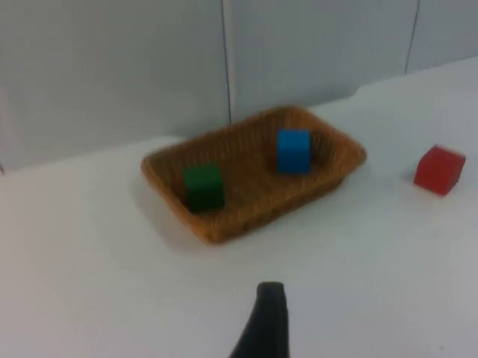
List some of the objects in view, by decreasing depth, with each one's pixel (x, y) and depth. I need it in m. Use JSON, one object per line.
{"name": "brown wicker basket", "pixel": [243, 151], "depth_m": 0.745}
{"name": "blue cube", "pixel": [293, 146], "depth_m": 0.676}
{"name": "red cube", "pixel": [440, 169], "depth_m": 0.651}
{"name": "green cube", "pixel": [204, 183], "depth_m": 0.614}

